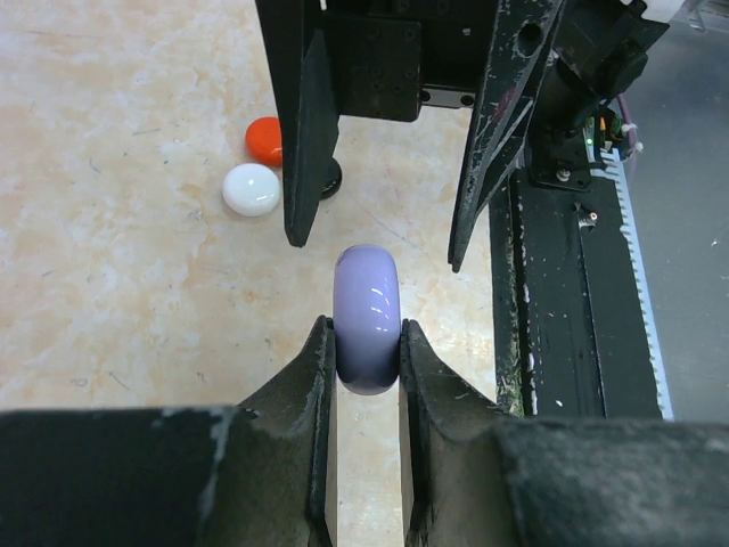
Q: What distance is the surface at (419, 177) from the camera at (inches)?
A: Approximately 17.3 in
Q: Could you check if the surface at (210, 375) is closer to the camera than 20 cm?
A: No
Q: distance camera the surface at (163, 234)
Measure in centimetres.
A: Approximately 36.6 cm
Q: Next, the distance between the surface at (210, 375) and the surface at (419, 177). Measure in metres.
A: Approximately 0.264 m
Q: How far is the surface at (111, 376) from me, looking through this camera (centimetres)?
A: Approximately 31.3 cm
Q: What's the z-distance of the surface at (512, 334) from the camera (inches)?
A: Approximately 15.4 in
